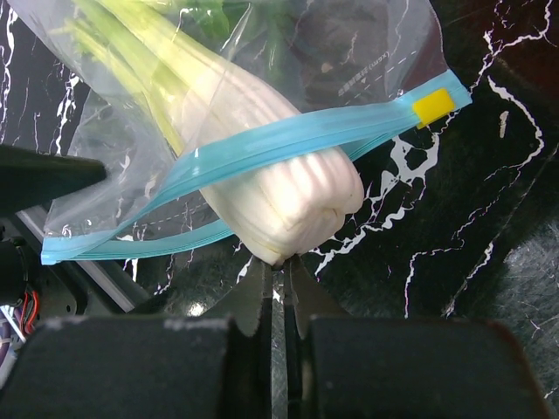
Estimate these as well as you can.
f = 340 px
Input: So how far away from us is the spot at pixel (497,261) in this picture?
Output: about 5.8 inches
Input: How far does the spot at pixel (417,222) lie from the point of view of this shot?
Output: about 6.4 inches
Input: How far from the camera would you say the bag located at (349,52) is?
Output: about 7.0 inches
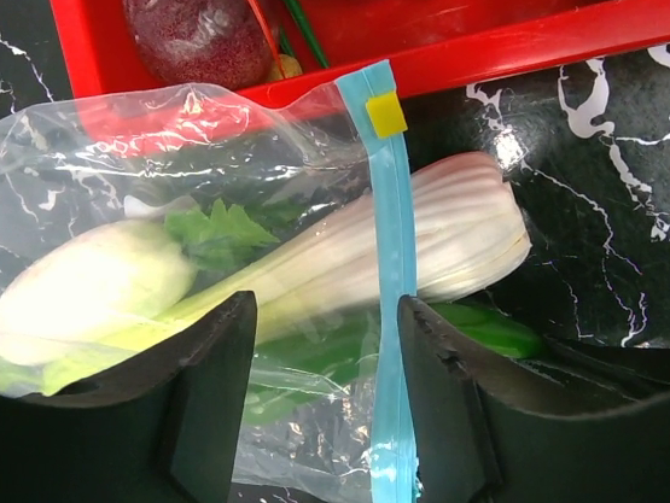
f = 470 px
Input: So how far away from us is the leek located at (452,237) in this picture?
Output: about 7.1 inches
Input: How far does the spot at pixel (471,315) lie from the point of view of this shot?
Output: about 7.7 inches
Input: How far from the camera would you say the spot at pixel (489,212) is?
Output: about 7.0 inches
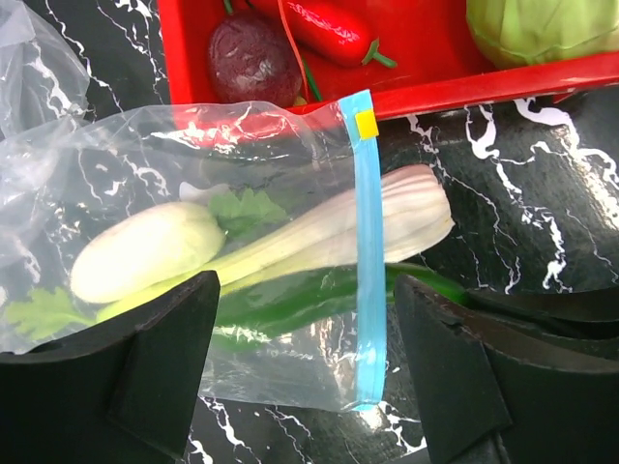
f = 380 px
Input: So how far away from us is the spot at pixel (452,405) in this picture?
Output: about 3.7 inches
Input: How far does the spot at pixel (484,134) lie from the point of view of this shot?
Output: about 10.4 inches
Input: How far from the camera would you say the spot at pixel (456,330) is?
Output: about 3.6 inches
